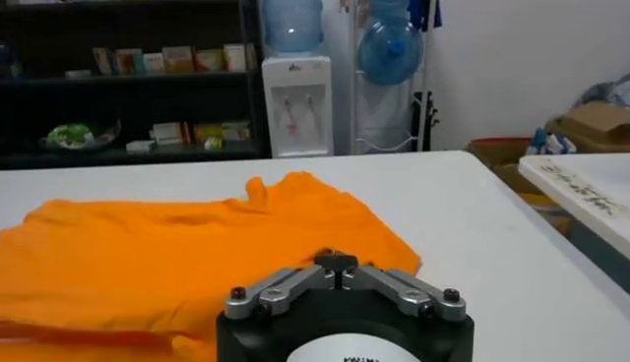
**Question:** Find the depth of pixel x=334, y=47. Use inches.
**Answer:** Around 66.2 inches.

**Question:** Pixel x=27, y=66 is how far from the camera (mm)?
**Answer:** Around 1652 millimeters.

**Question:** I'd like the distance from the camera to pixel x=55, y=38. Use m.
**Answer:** Around 1.664 meters.

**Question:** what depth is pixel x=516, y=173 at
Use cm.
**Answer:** Around 161.3 centimeters.

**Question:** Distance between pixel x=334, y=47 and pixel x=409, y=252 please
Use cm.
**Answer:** Around 153.3 centimeters.

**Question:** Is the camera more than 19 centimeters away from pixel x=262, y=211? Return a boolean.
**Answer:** True

